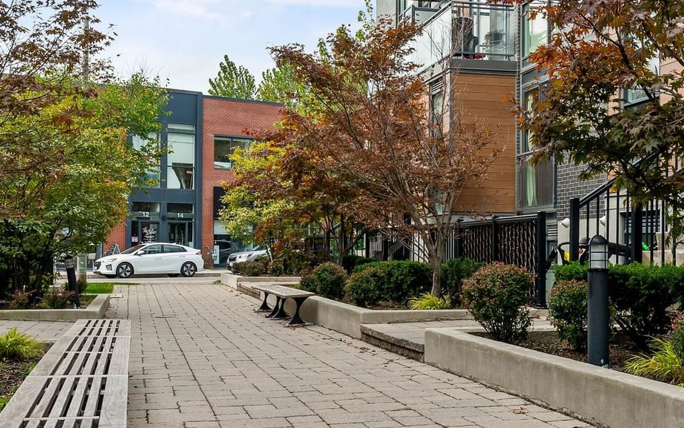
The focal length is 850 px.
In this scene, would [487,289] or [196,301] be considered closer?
[487,289]

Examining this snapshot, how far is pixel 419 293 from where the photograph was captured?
45.8 feet

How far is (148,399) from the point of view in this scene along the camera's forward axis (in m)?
7.22

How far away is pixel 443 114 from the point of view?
1503 centimetres

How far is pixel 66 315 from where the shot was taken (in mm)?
13754

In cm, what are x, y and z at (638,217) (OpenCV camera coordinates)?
(319, 4, 909)

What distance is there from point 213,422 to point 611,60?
171 inches

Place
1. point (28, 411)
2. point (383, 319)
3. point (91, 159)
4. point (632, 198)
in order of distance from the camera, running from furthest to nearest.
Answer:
point (91, 159) → point (383, 319) → point (632, 198) → point (28, 411)

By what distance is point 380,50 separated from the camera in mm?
13730

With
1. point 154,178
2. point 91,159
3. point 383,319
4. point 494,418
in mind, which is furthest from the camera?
point 154,178

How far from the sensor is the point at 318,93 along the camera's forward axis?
14007 millimetres

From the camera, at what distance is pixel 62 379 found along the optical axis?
549 cm

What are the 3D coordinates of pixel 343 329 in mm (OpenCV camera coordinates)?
(16, 1744, 12864)

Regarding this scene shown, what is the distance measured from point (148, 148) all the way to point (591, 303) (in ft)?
72.8

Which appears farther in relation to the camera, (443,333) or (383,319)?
(383,319)

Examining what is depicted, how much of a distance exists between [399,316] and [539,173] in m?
8.89

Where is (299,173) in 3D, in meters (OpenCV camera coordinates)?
(-0.77, -0.73, 15.22)

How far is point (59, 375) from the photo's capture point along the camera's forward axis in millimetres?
5662

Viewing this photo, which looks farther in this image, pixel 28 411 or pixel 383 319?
pixel 383 319

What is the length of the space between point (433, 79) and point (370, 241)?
5.09 m

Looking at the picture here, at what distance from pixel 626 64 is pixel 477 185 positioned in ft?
34.0

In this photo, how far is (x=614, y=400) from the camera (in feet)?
19.1

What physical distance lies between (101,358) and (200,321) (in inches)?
335
